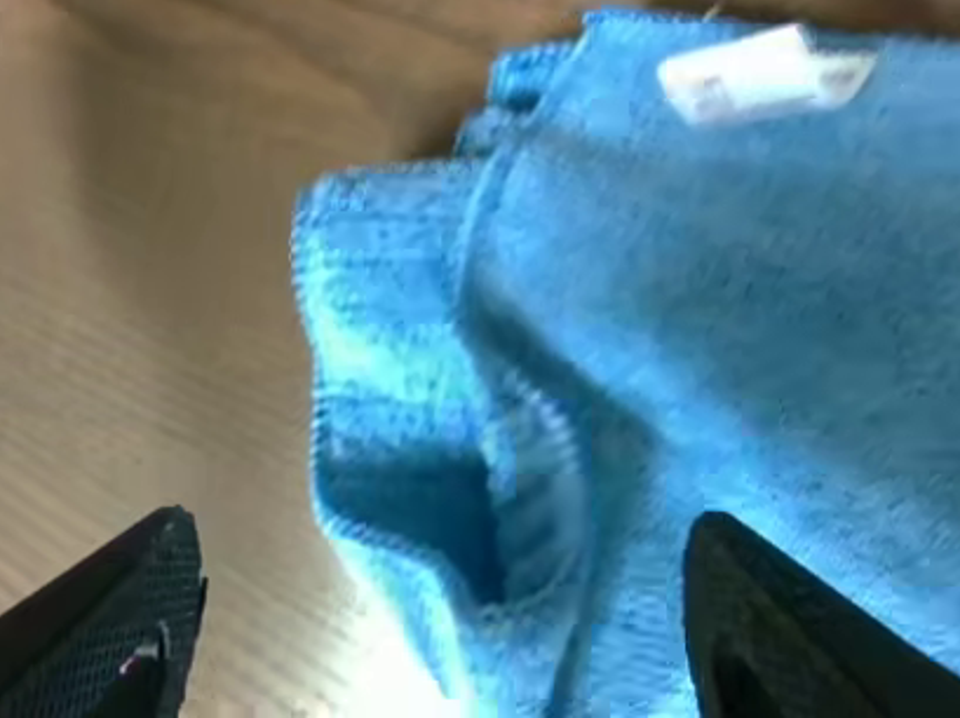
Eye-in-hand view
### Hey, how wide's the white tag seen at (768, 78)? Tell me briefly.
13 millimetres wide.

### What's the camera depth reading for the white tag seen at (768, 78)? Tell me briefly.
Its depth is about 118 millimetres.

